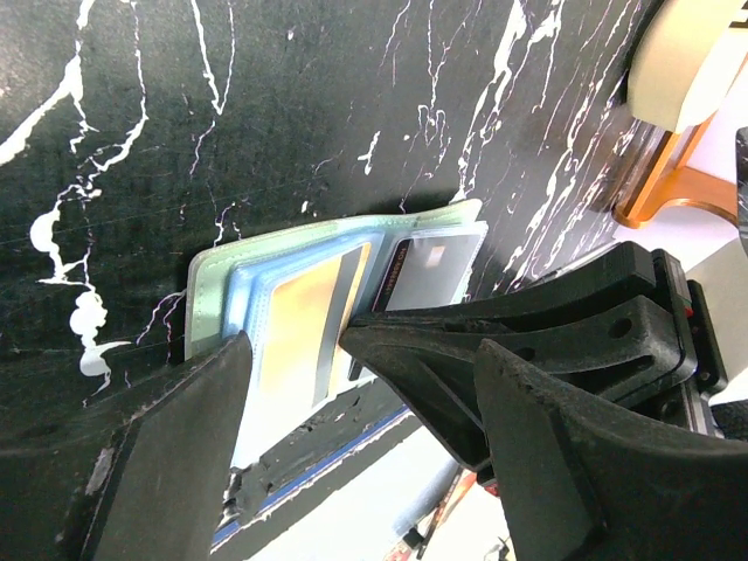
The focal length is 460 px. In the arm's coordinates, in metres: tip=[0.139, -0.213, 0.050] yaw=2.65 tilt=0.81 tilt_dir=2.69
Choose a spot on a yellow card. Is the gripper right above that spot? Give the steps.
Yellow card: pixel (298, 316)
Spot straight below the gripper: (304, 297)
Error right in the image ≈ -0.004 m
Error up in the image ≈ -0.008 m
Image right, in the arm's axes = (cos(yaw), sin(yaw)) = (cos(2.65), sin(2.65)) = (-0.882, 0.472)
Image up, in the arm's axes = (-sin(yaw), cos(yaw)) = (-0.472, -0.882)
Move = error right × image right + error up × image up = -0.004 × (-0.882, 0.472) + (-0.008) × (-0.472, -0.882) = (0.007, 0.005) m
New position = tip + move = (0.139, -0.213) + (0.007, 0.005) = (0.146, -0.208) m
Length of the move = √(0.007² + 0.005²) = 0.009 m
Lined up (within 0.02 m)? 0.009 < 0.02, so yes
